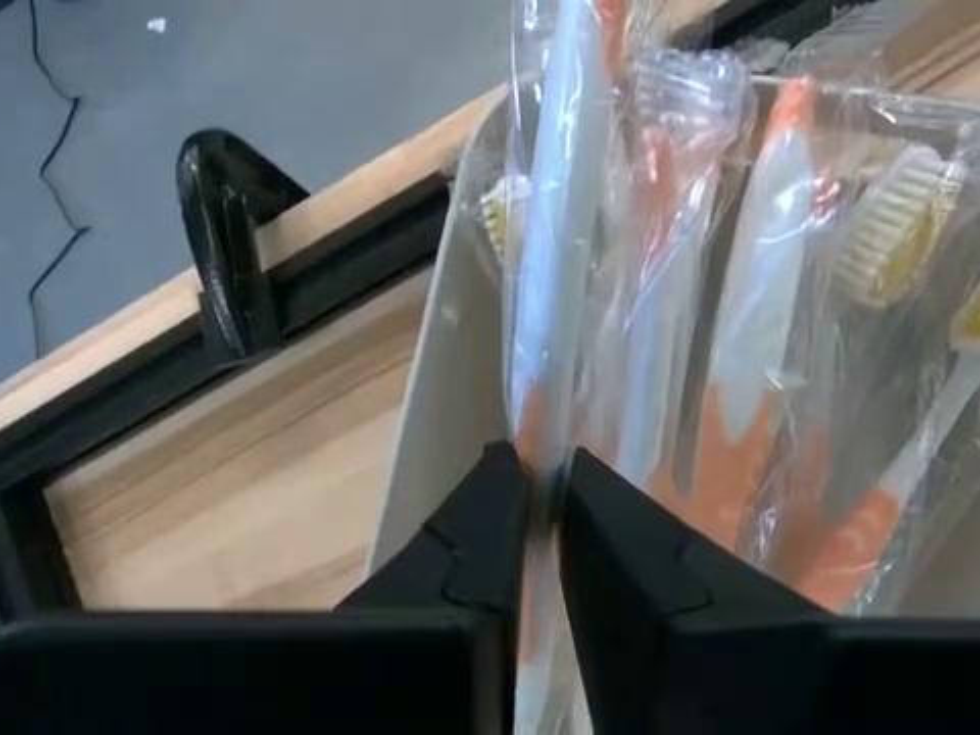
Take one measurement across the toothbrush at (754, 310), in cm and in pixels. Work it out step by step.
Physical size ~ 1.3 cm
Endpoints: (722, 304), (790, 317)
Size in the image = sqrt((790 - 722)**2 + (317 - 304)**2) = 69 px
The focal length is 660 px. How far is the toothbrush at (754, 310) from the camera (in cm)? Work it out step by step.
Depth = focal length * physical size / size in the image = 660 * 1.3 / 69 = 12.4 cm
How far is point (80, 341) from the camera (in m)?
0.242
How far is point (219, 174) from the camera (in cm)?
20.7
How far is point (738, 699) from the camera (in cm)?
4.5
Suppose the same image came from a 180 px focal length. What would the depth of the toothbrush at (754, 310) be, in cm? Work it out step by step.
Depth = focal length * physical size / size in the image = 180 * 1.3 / 69 = 3.4 cm
